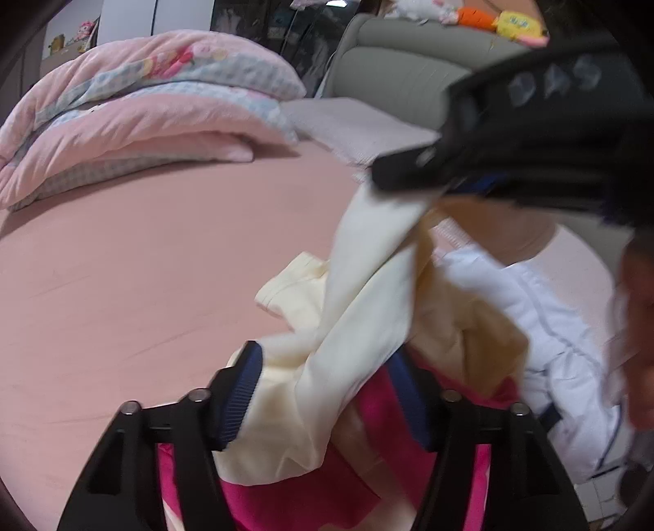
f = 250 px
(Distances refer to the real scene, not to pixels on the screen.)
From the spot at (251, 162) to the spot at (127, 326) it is 409 mm.
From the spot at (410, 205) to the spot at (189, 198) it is 388 mm.
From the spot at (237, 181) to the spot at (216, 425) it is 438 mm.
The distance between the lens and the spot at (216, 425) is 64 mm.
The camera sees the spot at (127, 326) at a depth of 201 mm.
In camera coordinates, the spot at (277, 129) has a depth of 447 mm.
